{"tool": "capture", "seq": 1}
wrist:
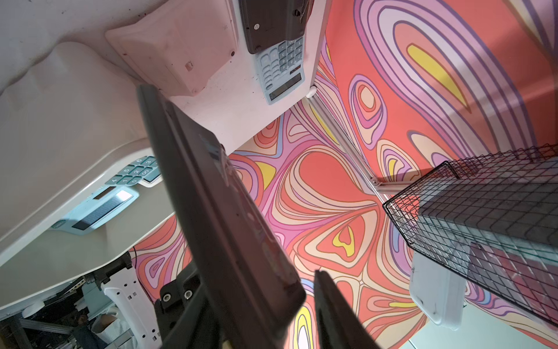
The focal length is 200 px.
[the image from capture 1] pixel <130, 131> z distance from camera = 16.2cm.
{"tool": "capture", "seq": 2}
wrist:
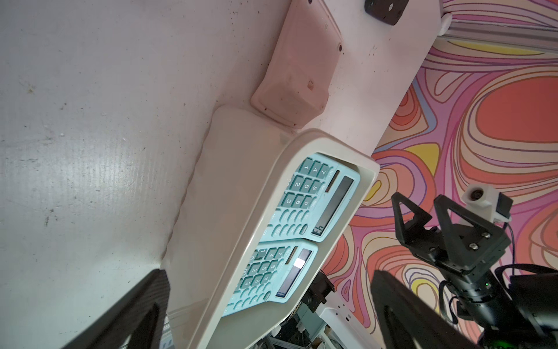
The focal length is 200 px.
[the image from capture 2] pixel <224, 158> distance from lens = 18.9cm.
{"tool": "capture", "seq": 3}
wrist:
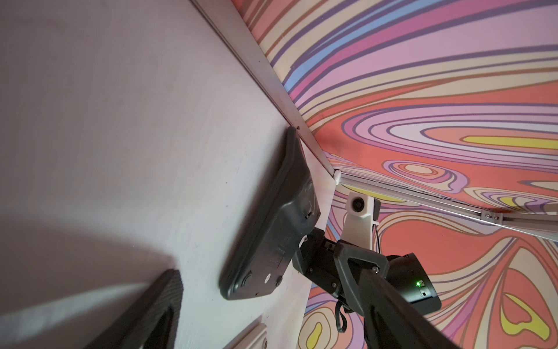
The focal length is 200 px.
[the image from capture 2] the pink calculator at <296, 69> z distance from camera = 24.1cm.
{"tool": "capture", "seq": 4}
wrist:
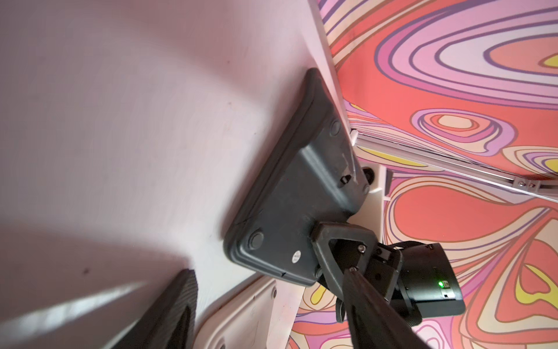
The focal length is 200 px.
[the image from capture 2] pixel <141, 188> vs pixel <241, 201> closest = Pixel <241, 201>.
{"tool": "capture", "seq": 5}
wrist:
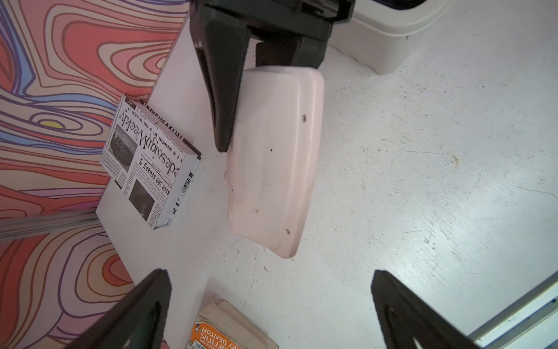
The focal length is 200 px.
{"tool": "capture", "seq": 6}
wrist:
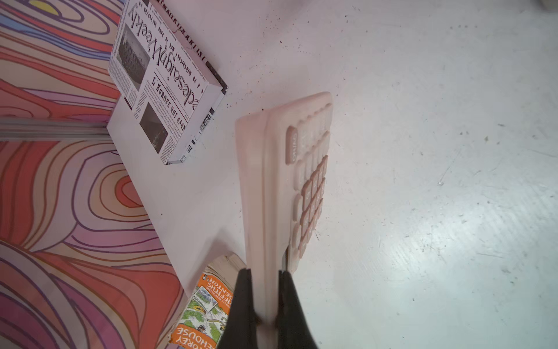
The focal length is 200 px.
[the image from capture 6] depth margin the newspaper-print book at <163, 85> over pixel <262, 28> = 5.3cm.
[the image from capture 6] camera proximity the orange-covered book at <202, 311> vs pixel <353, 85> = Pixel <353, 85>.
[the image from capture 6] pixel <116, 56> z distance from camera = 39.0cm.
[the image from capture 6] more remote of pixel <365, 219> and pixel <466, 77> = Pixel <365, 219>.
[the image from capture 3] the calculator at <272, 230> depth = 16.1cm.
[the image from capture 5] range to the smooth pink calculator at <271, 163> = 12.0cm.
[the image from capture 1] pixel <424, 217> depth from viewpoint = 25.7cm.
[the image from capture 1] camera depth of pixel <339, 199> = 78.9cm.
